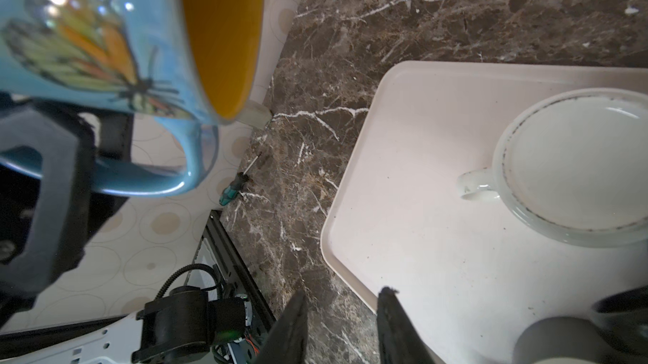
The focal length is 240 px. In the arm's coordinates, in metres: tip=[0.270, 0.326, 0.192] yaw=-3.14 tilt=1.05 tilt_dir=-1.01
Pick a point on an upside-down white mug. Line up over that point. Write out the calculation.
Upside-down white mug: pixel (594, 165)
Going straight down, the gripper lands at: (471, 278)
Gap right in the picture ≈ 0.092 m
Gap up in the picture ≈ 0.057 m
Picture right, in the arm's axes = (cos(yaw), sin(yaw)) = (cos(-3.14), sin(-3.14)) = (-1.000, -0.002)
Picture up, in the arm's axes = (-sin(yaw), cos(yaw)) = (0.002, -1.000)
Move = gap right * picture right + gap up * picture up = 0.092 * (-1.000, -0.002) + 0.057 * (0.002, -1.000) = (-0.092, -0.057) m
New position = tip + move = (0.270, 0.326) + (-0.092, -0.057) = (0.178, 0.269) m
Length of the move = sqrt((-0.092)^2 + (-0.057)^2) = 0.108 m
Lined up to begin with (within 0.02 m)? 0.108 >= 0.02, so no
